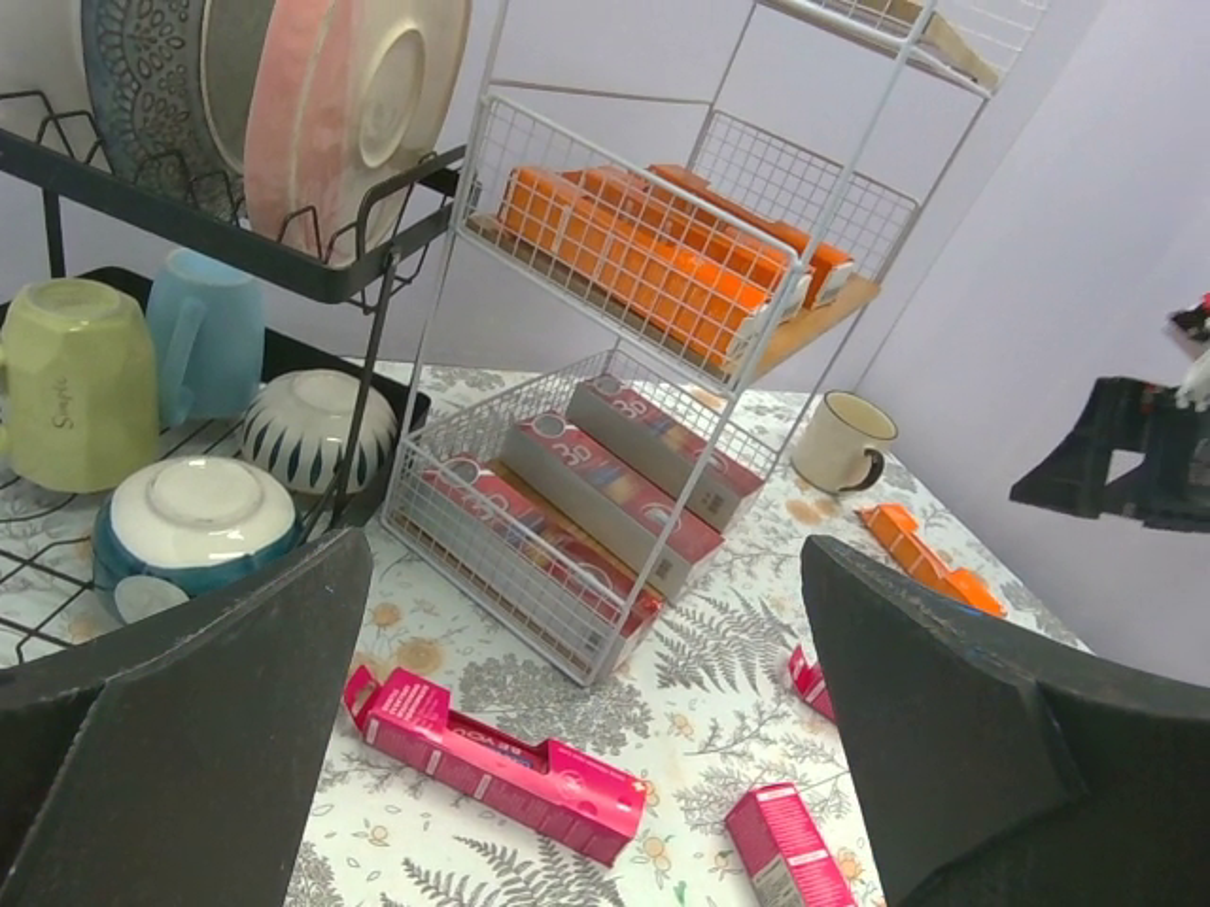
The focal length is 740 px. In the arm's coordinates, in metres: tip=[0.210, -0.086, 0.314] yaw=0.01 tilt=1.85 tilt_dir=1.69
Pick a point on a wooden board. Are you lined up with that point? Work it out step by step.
Wooden board: at (808, 325)
Spot straight below the gripper: below the image
Gap right in the image ≈ 0.157 m
Gap up in the image ≈ 0.320 m
Image right, in the arm's axes = (cos(yaw), sin(yaw)) = (cos(0.01), sin(0.01)) = (1.000, 0.010)
Image up, in the arm's axes = (-sin(yaw), cos(yaw)) = (-0.010, 1.000)
Move = gap right * image right + gap up * image up = 0.157 * (1.000, 0.010) + 0.320 * (-0.010, 1.000) = (0.154, 0.322) m
Target = tip + move = (0.210, -0.086) + (0.154, 0.322) = (0.364, 0.236) m
Length of the move = sqrt(0.154^2 + 0.322^2) = 0.357 m
Lined up (within 0.02 m)? 0.357 >= 0.02, so no
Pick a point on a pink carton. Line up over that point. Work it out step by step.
Pink carton: at (791, 868)
Spot straight below the gripper: below the image
Gap right in the image ≈ 0.212 m
Gap up in the image ≈ 0.101 m
Image right, in the arm's axes = (cos(yaw), sin(yaw)) = (cos(0.01), sin(0.01)) = (1.000, 0.010)
Image up, in the arm's axes = (-sin(yaw), cos(yaw)) = (-0.010, 1.000)
Move = gap right * image right + gap up * image up = 0.212 * (1.000, 0.010) + 0.101 * (-0.010, 1.000) = (0.211, 0.103) m
Target = tip + move = (0.210, -0.086) + (0.211, 0.103) = (0.421, 0.017) m
Length of the move = sqrt(0.211^2 + 0.103^2) = 0.235 m
Already lined up (within 0.02 m)? 0.235 >= 0.02, so no
